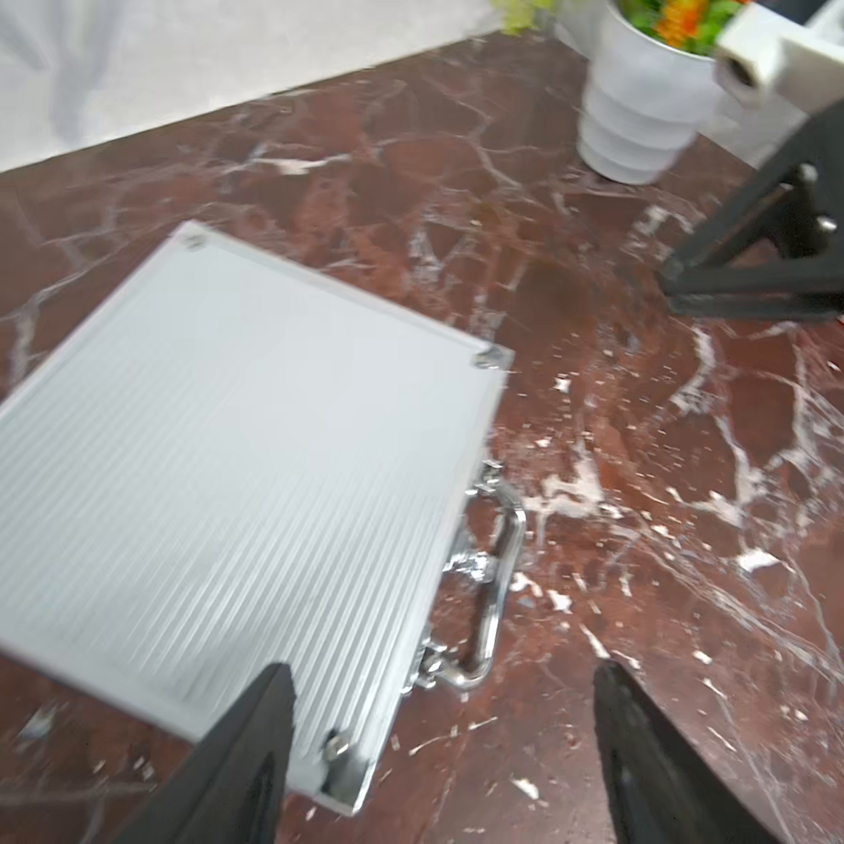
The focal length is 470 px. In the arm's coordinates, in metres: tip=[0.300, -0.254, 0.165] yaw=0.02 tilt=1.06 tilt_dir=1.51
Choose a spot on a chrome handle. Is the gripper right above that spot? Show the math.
Chrome handle: at (440, 666)
Where the gripper would land: (393, 724)
Gap right in the image ≈ 0.022 m
Gap up in the image ≈ 0.024 m
Image right, in the arm's axes = (cos(yaw), sin(yaw)) = (cos(0.02), sin(0.02)) = (1.000, 0.020)
Image up, in the arm's axes = (-sin(yaw), cos(yaw)) = (-0.020, 1.000)
Move = gap right × image right + gap up × image up = 0.022 × (1.000, 0.020) + 0.024 × (-0.020, 1.000) = (0.022, 0.024) m
New position = tip + move = (0.300, -0.254) + (0.022, 0.024) = (0.322, -0.230) m
Distance to move = √(0.022² + 0.024²) = 0.033 m
Lined up (within 0.02 m)? 0.033 ≥ 0.02, so no
